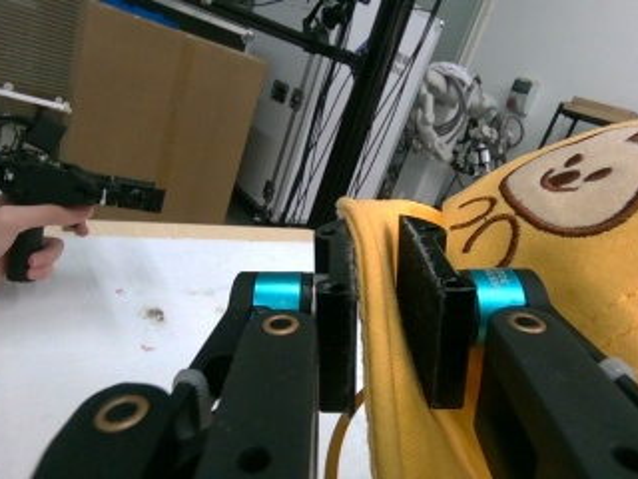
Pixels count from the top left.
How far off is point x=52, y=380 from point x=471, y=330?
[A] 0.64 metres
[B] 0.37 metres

B

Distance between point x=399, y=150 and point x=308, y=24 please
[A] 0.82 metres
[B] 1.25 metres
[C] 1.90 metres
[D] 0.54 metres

C

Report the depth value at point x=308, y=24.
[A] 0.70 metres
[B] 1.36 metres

B

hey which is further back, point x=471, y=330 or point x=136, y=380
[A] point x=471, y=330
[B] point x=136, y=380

B

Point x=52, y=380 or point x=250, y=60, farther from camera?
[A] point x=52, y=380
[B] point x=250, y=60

B

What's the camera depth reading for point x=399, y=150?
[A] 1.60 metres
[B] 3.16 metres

B

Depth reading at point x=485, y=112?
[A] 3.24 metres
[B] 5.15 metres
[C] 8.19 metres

A

